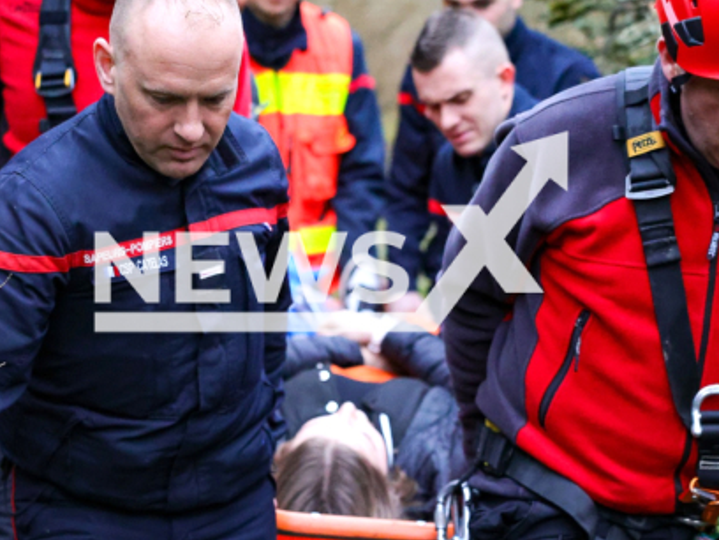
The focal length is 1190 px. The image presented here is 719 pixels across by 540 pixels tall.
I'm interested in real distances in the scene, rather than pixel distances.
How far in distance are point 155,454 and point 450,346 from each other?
87 centimetres

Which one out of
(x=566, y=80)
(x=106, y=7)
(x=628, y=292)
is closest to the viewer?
(x=628, y=292)

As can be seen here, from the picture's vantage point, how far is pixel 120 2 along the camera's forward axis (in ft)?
8.67

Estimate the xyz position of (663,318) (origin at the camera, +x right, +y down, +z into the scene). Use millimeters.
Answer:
(664, 106, 2616)

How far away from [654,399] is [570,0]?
377cm

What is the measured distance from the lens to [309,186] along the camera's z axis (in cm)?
526

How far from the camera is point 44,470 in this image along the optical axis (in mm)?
2720

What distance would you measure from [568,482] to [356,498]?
125cm

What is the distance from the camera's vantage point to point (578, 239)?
2.69 m

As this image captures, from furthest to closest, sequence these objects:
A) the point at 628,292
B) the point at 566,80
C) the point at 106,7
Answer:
the point at 566,80
the point at 106,7
the point at 628,292

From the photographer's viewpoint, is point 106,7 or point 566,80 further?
point 566,80

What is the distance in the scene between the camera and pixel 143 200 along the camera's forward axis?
2.69 meters

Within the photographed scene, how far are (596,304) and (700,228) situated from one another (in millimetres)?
278

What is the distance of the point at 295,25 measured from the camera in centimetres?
532

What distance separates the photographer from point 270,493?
121 inches

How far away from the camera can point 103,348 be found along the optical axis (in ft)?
8.72

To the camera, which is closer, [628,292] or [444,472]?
[628,292]

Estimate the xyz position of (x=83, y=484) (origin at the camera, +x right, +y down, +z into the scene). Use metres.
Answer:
(-0.63, 0.49, 2.69)

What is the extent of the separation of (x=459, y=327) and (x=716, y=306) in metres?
0.71

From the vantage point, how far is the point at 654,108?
2680 mm

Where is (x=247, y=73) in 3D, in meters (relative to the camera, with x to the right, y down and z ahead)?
(-0.37, -0.64, 3.88)

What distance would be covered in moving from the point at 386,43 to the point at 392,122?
3.79 feet

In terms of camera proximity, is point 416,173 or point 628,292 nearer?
point 628,292
